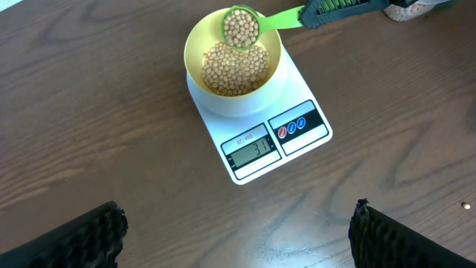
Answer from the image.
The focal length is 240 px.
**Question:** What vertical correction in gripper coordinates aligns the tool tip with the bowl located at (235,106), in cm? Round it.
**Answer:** Down: 3 cm

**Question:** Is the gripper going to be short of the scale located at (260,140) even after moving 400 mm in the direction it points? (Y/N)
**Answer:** N

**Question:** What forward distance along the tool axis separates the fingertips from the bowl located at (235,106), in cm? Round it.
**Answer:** ~22 cm

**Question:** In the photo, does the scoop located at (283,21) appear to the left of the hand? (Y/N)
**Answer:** N

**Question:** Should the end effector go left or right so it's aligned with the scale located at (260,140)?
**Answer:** Right

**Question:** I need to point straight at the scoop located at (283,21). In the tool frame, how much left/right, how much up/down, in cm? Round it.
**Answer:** Right: 5 cm; up: 7 cm

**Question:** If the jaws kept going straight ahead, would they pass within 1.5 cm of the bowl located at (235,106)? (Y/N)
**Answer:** N

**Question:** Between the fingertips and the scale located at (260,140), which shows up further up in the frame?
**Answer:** The scale located at (260,140)

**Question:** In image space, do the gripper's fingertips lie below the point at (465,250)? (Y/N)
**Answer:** N

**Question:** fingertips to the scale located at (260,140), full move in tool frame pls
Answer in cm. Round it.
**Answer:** Right: 3 cm; down: 8 cm; forward: 22 cm

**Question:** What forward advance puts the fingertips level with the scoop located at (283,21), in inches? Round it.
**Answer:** ~8 in

